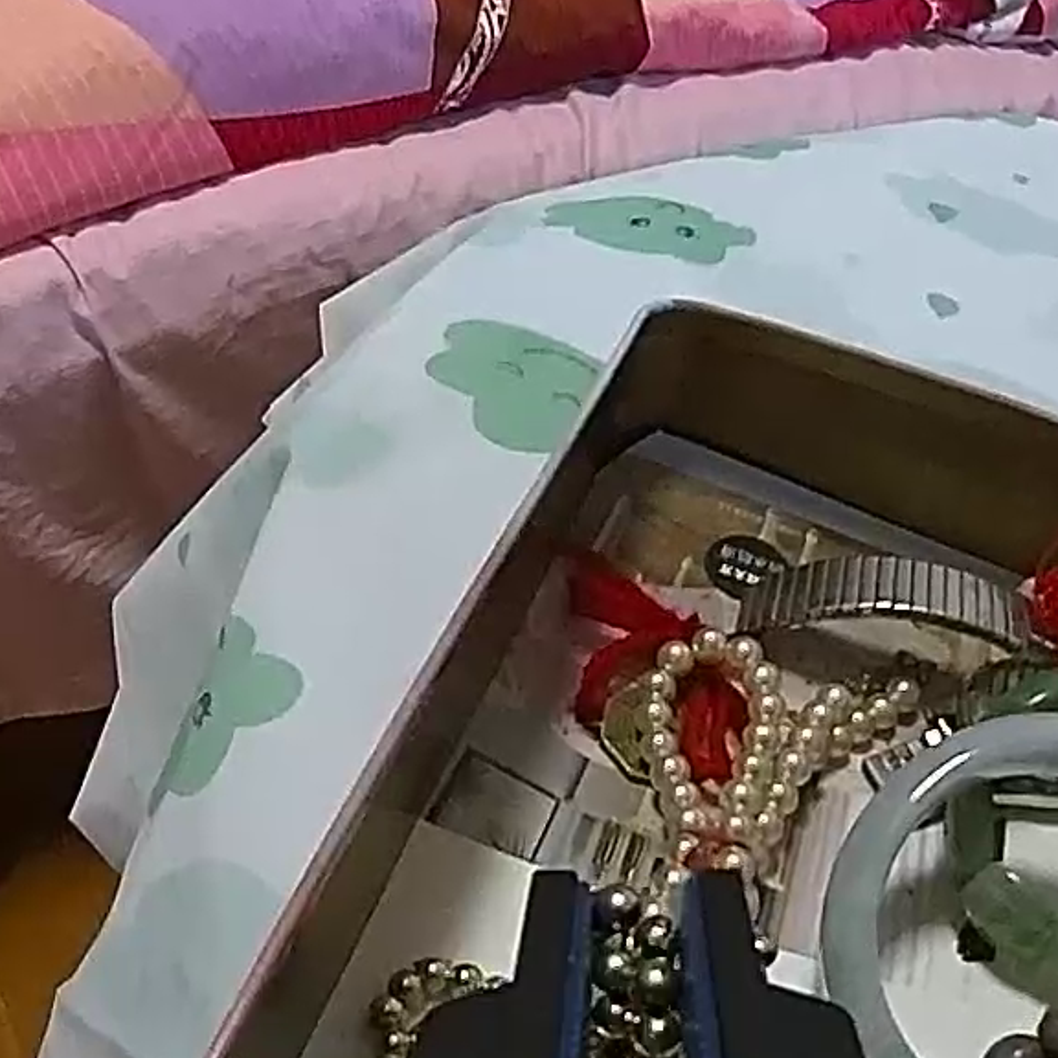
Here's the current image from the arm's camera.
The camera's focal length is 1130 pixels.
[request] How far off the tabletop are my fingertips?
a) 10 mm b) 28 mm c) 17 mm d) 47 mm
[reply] d
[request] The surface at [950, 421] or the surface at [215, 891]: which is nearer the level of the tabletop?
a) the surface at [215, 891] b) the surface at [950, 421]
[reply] a
